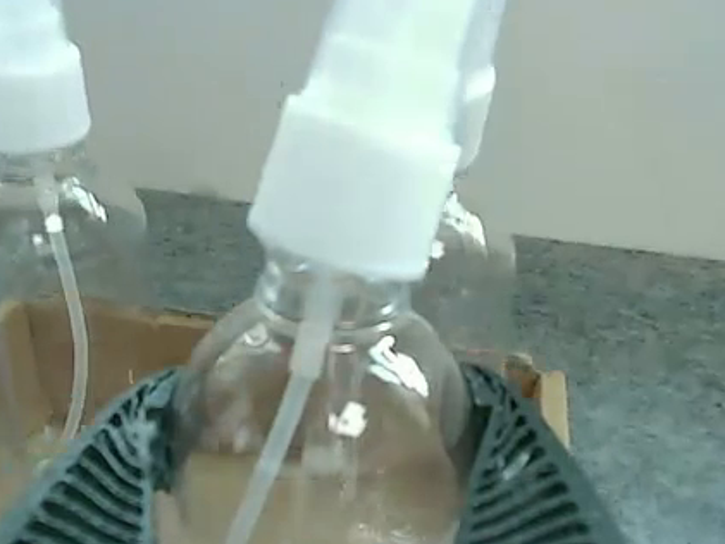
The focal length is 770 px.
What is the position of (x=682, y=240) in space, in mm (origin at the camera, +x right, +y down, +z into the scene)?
(137, -14, 336)

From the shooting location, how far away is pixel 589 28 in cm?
30.5

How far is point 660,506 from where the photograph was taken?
0.212 meters

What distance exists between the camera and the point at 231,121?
14.24 inches

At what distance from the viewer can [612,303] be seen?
30.2 cm

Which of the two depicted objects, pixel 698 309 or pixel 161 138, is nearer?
pixel 698 309

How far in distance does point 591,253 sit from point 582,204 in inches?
0.87

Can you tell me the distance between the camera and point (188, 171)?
0.380 metres

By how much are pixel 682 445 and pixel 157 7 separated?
0.275 metres

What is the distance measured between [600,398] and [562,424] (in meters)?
0.084

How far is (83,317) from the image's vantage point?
17.3 cm

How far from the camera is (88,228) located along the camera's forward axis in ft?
0.528

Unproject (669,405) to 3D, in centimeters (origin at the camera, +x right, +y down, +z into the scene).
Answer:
(9.6, 4.2, 24.9)

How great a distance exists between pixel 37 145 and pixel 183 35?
219mm

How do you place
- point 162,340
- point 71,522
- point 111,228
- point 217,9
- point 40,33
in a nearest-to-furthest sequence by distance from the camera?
1. point 71,522
2. point 40,33
3. point 111,228
4. point 162,340
5. point 217,9

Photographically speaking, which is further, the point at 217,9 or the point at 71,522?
the point at 217,9

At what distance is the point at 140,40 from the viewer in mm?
354

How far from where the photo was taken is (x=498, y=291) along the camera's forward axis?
16.4cm

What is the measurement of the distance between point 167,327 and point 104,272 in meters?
0.046

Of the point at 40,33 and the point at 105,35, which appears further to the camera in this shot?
the point at 105,35

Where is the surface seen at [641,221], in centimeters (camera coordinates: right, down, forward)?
(12.0, -2.2, 33.6)

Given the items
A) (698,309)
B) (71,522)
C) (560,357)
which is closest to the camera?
(71,522)

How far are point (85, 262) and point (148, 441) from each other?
7.2 cm
